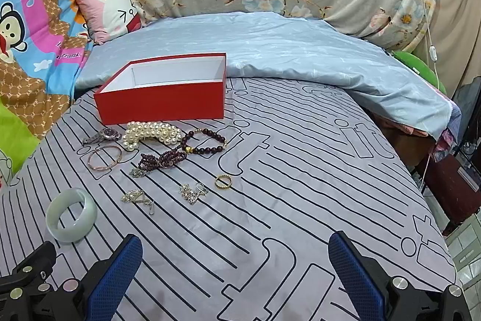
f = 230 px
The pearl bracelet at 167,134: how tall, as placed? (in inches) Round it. 1 in
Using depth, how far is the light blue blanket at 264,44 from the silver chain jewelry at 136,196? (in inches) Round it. 24 in
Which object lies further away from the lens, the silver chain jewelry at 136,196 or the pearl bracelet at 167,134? the pearl bracelet
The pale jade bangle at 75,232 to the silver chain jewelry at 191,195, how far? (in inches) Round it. 6 in
